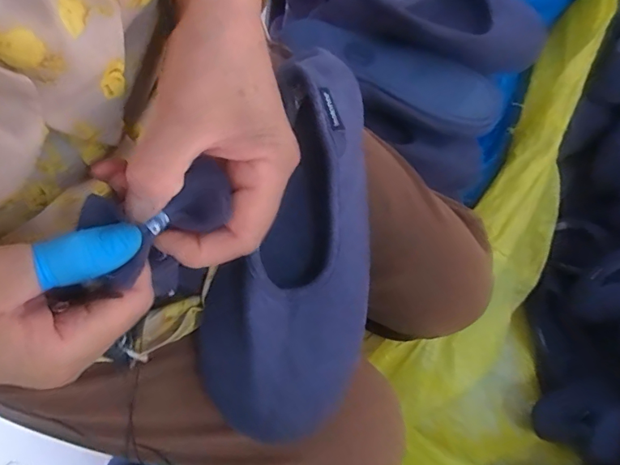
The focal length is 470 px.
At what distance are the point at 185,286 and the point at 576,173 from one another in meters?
0.779

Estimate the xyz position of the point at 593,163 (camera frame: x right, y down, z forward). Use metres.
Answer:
(0.463, -0.117, 0.826)

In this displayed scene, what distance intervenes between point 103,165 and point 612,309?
0.805 m

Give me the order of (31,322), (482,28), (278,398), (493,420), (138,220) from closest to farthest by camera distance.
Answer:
(31,322), (138,220), (278,398), (482,28), (493,420)

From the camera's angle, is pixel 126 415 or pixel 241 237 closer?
pixel 241 237

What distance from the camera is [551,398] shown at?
2.640 ft

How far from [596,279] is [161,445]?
0.704m

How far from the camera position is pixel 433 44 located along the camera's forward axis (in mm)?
538

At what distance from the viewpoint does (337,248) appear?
0.998 feet

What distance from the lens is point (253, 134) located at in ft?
0.683

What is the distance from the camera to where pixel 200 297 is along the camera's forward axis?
0.301 metres

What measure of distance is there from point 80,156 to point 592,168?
837 millimetres

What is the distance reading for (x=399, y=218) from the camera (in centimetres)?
34.9

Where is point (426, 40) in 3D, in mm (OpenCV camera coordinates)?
(127, -216, 531)

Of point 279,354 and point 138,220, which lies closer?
point 138,220

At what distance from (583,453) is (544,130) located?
1.653ft

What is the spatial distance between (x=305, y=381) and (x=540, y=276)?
2.102ft

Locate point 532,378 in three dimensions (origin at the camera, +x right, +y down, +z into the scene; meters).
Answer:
(0.361, 0.239, 0.830)

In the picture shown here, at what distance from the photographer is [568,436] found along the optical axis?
76.8 centimetres

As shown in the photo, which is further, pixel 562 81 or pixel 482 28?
pixel 562 81

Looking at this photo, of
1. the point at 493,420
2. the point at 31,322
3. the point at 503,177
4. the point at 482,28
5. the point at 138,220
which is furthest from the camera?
the point at 493,420

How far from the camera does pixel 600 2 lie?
29.71 inches

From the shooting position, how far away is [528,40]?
1.823ft
